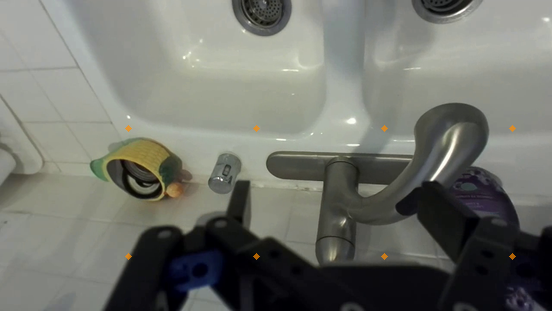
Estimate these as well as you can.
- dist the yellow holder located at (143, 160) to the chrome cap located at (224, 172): 5.5 inches
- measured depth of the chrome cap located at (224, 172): 20.6 inches
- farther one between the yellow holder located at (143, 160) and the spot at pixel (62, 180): the spot at pixel (62, 180)
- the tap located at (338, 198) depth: 16.5 inches
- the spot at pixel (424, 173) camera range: 9.9 inches
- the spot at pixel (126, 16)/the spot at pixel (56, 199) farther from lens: the spot at pixel (56, 199)
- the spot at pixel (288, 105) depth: 22.7 inches
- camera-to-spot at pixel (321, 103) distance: 19.6 inches
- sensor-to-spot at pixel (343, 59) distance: 17.6 inches
